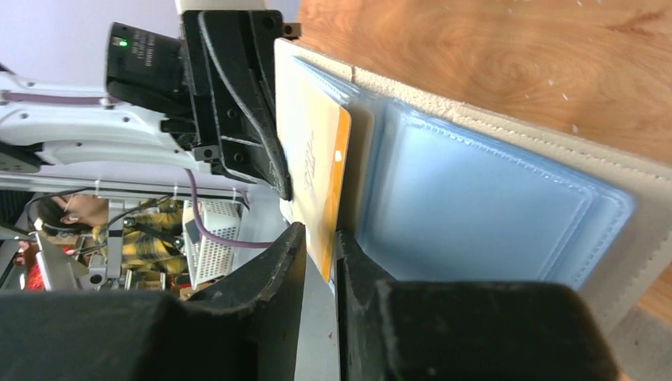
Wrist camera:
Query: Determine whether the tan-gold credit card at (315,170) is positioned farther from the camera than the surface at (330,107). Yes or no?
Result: Yes
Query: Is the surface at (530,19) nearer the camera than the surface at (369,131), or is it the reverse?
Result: The surface at (369,131)
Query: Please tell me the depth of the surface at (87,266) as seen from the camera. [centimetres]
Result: 80.3 cm
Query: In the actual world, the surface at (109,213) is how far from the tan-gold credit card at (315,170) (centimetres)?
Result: 82.2 cm
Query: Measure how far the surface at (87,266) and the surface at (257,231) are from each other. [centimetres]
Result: 42.1 cm
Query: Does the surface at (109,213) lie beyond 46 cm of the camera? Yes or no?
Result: Yes
